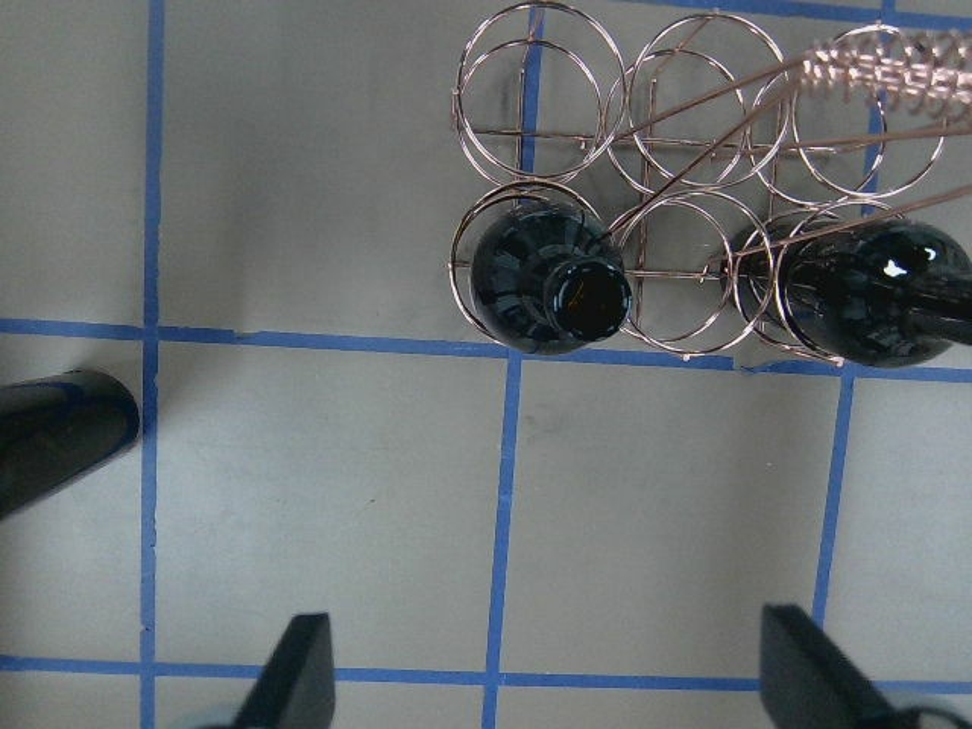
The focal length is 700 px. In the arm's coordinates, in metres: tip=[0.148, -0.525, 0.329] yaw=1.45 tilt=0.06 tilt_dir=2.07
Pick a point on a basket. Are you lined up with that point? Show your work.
Basket: at (684, 152)
Spot straight below the gripper: (487, 420)
Error right in the image ≈ 0.134 m
Error up in the image ≈ 0.179 m
Image right, in the arm's axes = (cos(yaw), sin(yaw)) = (cos(1.45), sin(1.45)) = (0.121, 0.993)
Image up, in the arm's axes = (-sin(yaw), cos(yaw)) = (-0.993, 0.121)
Move = error right × image right + error up × image up = 0.134 × (0.121, 0.993) + 0.179 × (-0.993, 0.121) = (-0.162, 0.155) m
Goal = tip + move = (0.148, -0.525) + (-0.162, 0.155) = (-0.014, -0.370) m
Length of the move = √((-0.162)² + 0.155²) = 0.224 m
Lined up (within 0.02 m)? 0.224 ≥ 0.02, so no
